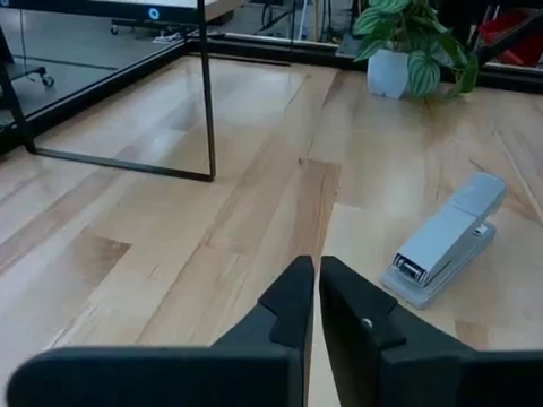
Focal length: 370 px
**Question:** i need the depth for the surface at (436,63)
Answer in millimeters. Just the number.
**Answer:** 510

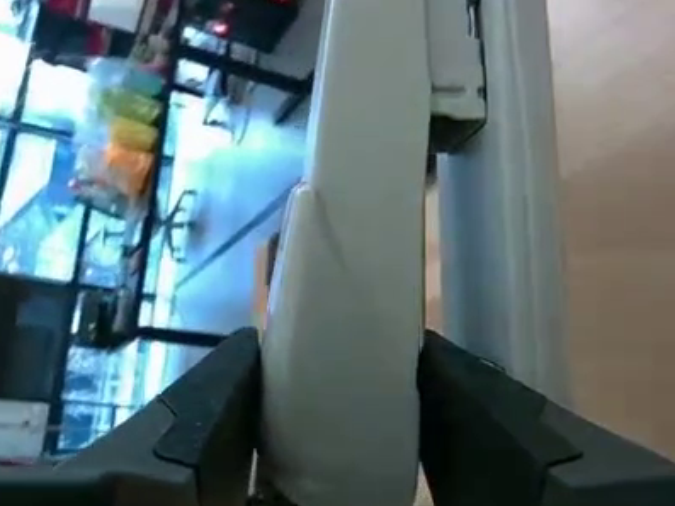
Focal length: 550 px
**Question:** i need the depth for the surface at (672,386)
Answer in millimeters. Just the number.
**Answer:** 259

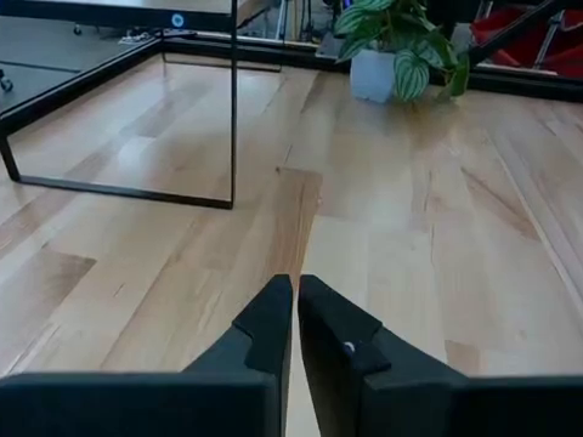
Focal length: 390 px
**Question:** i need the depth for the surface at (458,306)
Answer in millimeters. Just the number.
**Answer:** 264

